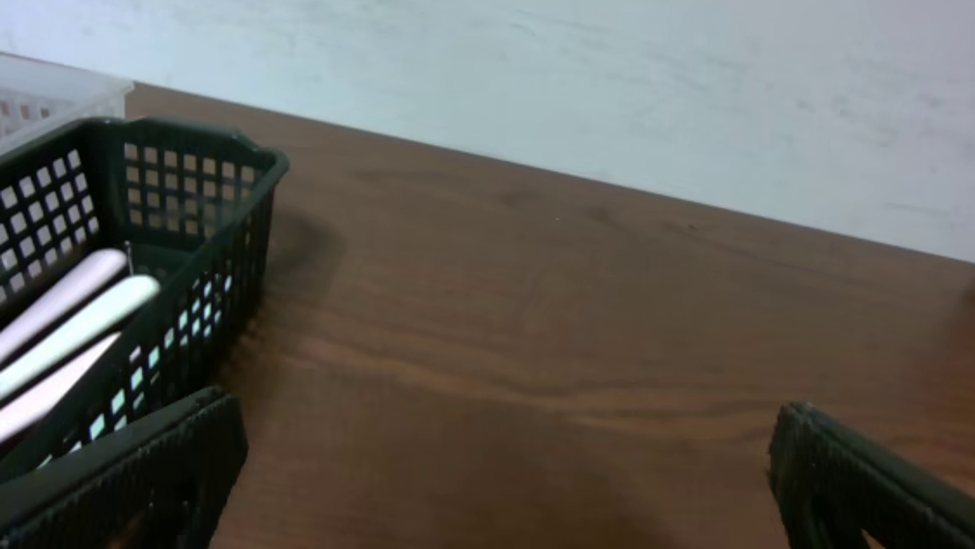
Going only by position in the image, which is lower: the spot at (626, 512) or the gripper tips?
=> the spot at (626, 512)
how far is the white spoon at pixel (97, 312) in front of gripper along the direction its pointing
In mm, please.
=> 186 mm
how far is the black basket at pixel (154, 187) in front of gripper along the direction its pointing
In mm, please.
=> 263 mm
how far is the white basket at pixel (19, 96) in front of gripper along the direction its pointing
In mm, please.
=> 306 mm
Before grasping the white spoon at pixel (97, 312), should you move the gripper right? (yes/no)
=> no
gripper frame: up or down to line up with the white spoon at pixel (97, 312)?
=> down
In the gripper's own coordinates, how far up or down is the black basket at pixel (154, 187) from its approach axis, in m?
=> 0.049 m down
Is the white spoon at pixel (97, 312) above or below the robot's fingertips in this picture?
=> above
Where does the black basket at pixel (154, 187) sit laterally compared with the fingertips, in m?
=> 0.224 m left
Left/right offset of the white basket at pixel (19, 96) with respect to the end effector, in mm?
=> 328 mm left
